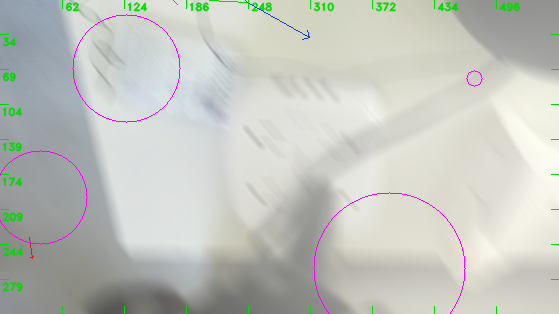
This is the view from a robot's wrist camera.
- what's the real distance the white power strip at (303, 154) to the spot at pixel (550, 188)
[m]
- 0.161m
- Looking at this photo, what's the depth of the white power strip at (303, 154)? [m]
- 0.461m
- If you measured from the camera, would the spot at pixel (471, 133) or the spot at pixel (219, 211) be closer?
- the spot at pixel (471, 133)
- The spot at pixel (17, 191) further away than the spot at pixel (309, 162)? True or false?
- true
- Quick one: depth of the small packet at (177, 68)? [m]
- 0.484m
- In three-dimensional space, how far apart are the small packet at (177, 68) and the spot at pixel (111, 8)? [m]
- 0.055m
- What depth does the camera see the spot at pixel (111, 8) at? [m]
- 0.472m
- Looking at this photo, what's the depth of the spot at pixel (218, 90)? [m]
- 0.489m
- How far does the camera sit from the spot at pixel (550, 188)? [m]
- 0.431m
